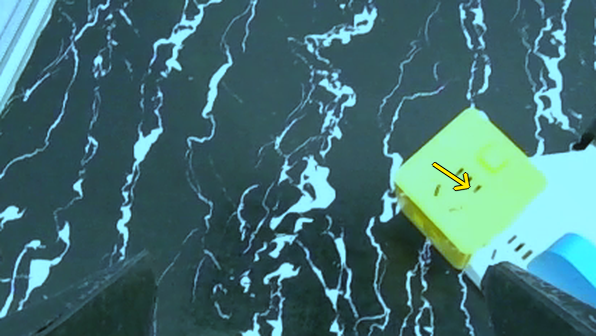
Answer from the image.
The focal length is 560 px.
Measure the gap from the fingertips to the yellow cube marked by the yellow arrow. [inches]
6.3 inches
